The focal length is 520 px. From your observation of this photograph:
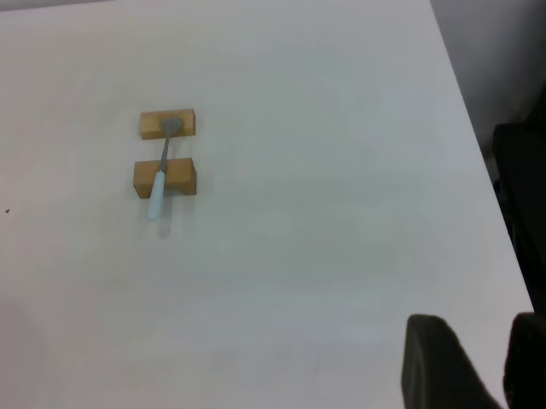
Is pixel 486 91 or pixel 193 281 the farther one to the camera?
pixel 486 91

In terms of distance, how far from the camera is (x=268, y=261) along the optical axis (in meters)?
0.530

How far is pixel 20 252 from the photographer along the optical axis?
540mm

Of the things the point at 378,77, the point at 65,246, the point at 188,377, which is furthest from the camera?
the point at 378,77

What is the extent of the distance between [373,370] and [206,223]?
0.729ft

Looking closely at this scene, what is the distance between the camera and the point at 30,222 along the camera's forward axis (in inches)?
21.93

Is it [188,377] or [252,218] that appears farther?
[252,218]

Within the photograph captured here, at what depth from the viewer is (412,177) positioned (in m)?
0.579

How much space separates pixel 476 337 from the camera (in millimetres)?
487

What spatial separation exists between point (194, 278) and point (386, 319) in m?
0.193

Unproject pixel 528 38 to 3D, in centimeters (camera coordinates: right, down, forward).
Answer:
(46.2, -30.3, 93.0)

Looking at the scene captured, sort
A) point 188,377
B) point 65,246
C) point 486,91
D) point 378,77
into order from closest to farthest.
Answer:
point 188,377 → point 65,246 → point 378,77 → point 486,91

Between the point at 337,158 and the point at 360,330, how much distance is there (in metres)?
0.201

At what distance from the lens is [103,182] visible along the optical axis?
581mm

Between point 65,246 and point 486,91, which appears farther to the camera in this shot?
point 486,91

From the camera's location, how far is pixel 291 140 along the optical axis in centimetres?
60.8

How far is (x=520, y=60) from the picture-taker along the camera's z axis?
97.7cm

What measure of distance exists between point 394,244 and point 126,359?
11.25 inches

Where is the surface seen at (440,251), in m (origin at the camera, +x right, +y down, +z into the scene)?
(0.176, 0.044, 0.533)

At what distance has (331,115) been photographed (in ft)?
2.053

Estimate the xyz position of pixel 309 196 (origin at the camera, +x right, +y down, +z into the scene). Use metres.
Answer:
(0.045, -0.014, 0.569)

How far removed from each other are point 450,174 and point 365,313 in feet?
0.640

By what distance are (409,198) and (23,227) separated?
413 mm
